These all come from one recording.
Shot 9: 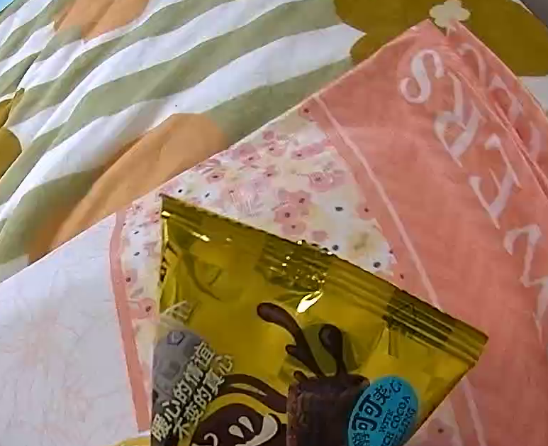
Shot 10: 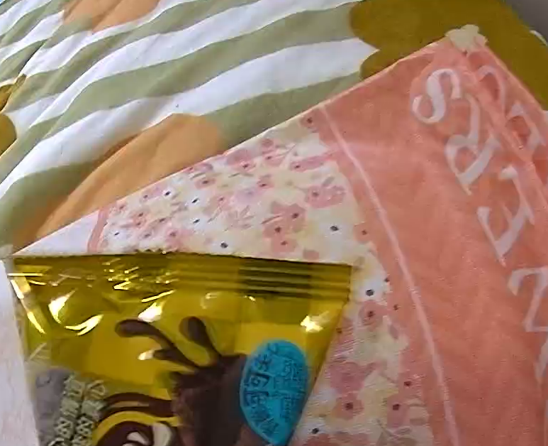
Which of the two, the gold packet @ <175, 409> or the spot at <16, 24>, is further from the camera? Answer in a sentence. The spot at <16, 24> is further away.
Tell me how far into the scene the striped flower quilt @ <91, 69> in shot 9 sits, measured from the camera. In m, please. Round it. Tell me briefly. Around 0.58 m.
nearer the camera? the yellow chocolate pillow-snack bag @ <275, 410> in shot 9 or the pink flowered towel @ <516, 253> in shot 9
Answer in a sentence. That's the yellow chocolate pillow-snack bag.
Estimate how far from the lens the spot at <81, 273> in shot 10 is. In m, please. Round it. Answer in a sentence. Its depth is about 0.10 m.
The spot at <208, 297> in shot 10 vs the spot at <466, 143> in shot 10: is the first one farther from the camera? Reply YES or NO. NO
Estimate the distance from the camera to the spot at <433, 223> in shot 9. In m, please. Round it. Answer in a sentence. I'd say 0.15 m.
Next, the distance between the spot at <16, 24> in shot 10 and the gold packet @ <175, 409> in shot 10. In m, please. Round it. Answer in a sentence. They're about 0.92 m apart.
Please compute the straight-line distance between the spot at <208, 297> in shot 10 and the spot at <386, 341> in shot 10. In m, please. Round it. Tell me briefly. roughly 0.06 m
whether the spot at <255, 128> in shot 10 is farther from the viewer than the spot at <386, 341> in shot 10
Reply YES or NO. YES
